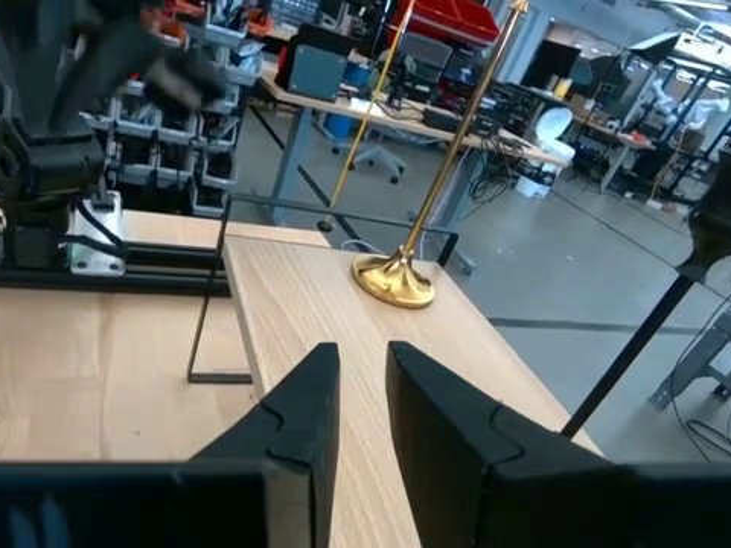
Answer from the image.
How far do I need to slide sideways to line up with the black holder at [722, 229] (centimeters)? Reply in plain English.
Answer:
The lateral offset of the black holder at [722, 229] from the gripper fingertips is 13.2 centimeters right.
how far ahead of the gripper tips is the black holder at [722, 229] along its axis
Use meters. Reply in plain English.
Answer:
In the gripper's forward direction, the gap from the tips to the black holder at [722, 229] measures 0.068 meters.
